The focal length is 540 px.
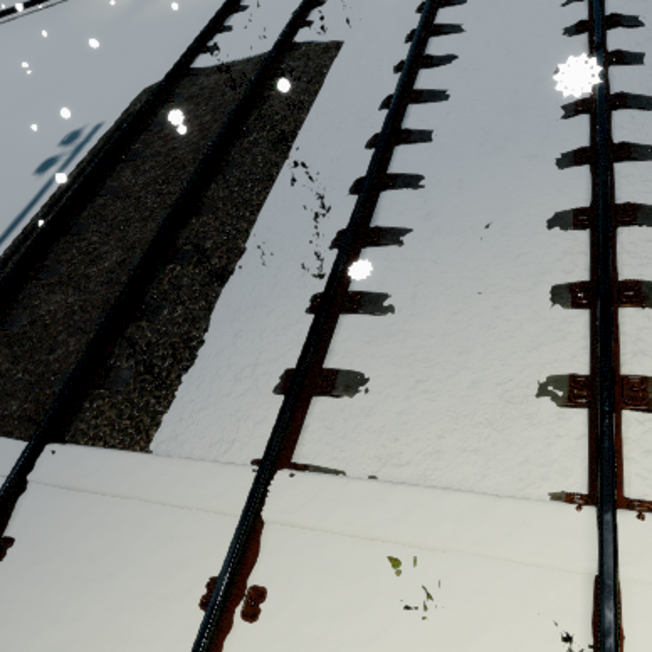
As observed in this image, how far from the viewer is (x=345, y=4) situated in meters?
9.40

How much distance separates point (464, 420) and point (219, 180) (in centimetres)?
473

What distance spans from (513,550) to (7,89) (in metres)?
15.7

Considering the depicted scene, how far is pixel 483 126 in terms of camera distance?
5.54m

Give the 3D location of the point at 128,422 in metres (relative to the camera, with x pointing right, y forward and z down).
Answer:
(-1.70, 4.74, 0.85)

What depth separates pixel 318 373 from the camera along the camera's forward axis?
415 centimetres

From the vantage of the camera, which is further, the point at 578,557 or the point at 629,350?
the point at 629,350

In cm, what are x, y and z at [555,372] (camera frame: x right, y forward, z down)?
(152, 346, 31)

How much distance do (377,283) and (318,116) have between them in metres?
3.50

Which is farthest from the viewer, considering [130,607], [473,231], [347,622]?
[473,231]

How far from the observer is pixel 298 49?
875 centimetres

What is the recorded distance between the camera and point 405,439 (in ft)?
11.7

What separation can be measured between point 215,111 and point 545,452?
7217 mm

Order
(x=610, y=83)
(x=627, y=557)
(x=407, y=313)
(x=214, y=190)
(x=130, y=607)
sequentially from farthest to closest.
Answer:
(x=214, y=190), (x=610, y=83), (x=407, y=313), (x=130, y=607), (x=627, y=557)

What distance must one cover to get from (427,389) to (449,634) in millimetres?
1591

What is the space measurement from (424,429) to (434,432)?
72 millimetres

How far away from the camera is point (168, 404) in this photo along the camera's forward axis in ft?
15.7

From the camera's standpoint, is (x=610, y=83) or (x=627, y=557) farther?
(x=610, y=83)

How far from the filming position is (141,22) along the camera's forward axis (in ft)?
44.3

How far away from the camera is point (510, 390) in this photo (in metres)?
3.52

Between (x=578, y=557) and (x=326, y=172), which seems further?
(x=326, y=172)

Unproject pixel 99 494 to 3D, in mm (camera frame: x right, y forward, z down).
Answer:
(-1714, 4148, 1301)

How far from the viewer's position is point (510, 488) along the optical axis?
310 cm
